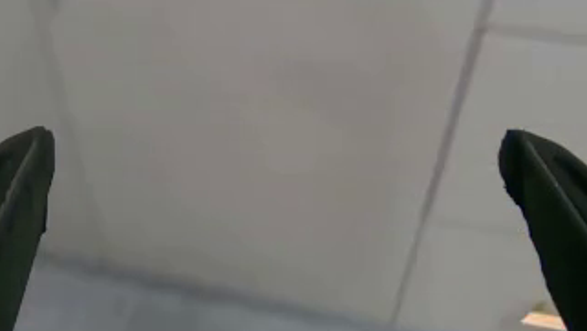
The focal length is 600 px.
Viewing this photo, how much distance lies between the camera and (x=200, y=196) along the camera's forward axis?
652 mm

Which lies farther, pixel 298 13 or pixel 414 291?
pixel 414 291

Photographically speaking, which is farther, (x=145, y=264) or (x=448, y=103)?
(x=145, y=264)

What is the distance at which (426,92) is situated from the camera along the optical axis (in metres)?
0.50

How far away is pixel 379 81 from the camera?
0.50 m

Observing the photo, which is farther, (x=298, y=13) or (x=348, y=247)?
(x=348, y=247)

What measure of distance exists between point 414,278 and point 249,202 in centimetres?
19.9

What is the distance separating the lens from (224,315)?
2.780ft

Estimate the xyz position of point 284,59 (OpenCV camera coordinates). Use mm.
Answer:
(-8, -89, 501)

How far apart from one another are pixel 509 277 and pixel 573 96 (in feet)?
0.76

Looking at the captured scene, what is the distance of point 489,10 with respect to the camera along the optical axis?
1.445 ft

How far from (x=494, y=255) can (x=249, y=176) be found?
258 millimetres

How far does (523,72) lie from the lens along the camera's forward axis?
1.543ft

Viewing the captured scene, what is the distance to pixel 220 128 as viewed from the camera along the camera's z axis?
22.50 inches

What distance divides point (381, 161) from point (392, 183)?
28 mm

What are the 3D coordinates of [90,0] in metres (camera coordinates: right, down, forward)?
(-0.175, -0.142, 0.498)

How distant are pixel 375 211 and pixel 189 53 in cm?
24.1

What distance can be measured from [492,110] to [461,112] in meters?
0.02

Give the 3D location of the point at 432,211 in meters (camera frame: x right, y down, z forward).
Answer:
(0.133, 0.044, 0.588)

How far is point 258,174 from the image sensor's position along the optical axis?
0.60 metres

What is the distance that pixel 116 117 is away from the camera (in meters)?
0.59
